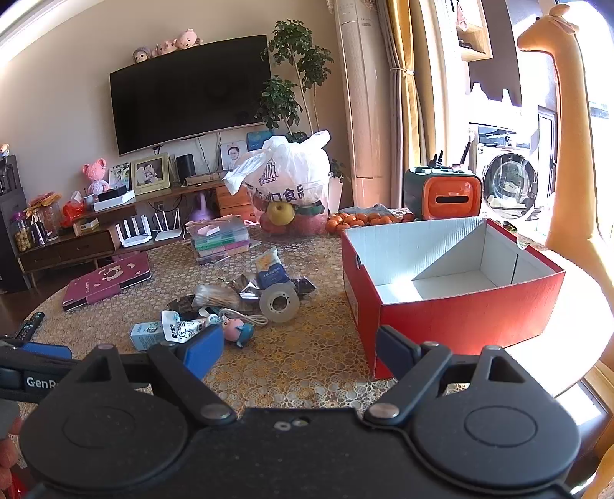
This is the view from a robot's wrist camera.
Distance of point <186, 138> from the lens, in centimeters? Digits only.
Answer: 182.4
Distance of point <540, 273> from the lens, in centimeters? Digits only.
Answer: 30.1
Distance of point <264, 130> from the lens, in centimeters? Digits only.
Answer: 189.4
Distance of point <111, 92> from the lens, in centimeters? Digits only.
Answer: 148.8
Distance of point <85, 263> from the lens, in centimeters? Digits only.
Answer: 184.0
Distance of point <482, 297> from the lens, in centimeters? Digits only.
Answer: 25.0
